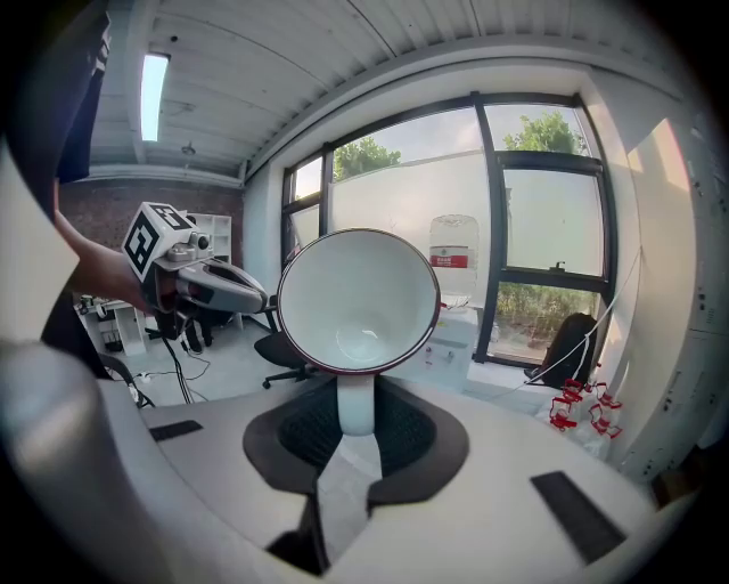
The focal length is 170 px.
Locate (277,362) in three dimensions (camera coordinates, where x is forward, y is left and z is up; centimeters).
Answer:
(105.6, 60.2, -50.2)

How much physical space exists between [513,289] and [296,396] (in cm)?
146.5

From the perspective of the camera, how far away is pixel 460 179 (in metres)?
1.135

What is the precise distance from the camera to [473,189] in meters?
1.094

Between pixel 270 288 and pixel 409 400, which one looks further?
pixel 270 288

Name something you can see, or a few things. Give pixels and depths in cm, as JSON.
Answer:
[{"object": "cup", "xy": [357, 302], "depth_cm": 10.6}]

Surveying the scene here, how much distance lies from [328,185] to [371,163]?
0.608 meters

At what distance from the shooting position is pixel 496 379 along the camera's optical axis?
0.892 metres

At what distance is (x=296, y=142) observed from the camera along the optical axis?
1737 mm

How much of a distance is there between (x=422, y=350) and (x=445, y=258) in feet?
1.578

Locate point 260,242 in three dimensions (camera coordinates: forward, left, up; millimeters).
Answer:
(2451, 1671, 745)

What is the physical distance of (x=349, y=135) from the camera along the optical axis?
1.662m

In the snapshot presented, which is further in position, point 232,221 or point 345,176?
point 232,221

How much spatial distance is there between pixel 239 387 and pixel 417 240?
2.095 meters

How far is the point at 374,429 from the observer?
0.090m

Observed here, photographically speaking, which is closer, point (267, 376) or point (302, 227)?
point (267, 376)

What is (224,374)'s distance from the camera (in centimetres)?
137.4

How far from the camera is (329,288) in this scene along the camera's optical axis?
10.4cm
